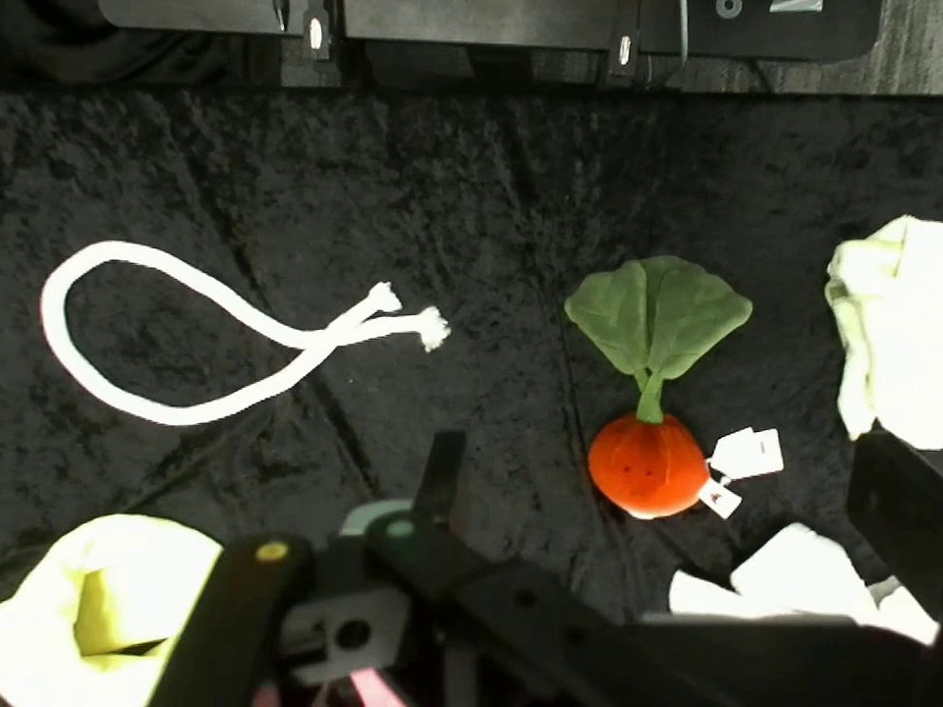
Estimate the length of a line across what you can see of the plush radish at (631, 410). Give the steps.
Real size ≈ 18.0 cm
Endpoints: (609, 498), (671, 256)
Size in the image = sqrt((671 - 609)^2 + (498 - 256)^2) = 250 px
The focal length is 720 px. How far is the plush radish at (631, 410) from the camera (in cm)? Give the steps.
Depth = focal length * real size / size in the image = 720 * 18.0 / 250 = 51.8 cm
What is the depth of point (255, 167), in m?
0.532
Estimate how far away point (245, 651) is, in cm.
8.7
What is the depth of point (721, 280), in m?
0.502
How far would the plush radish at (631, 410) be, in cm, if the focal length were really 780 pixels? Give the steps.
Depth = focal length * real size / size in the image = 780 * 18.0 / 250 = 56.2 cm
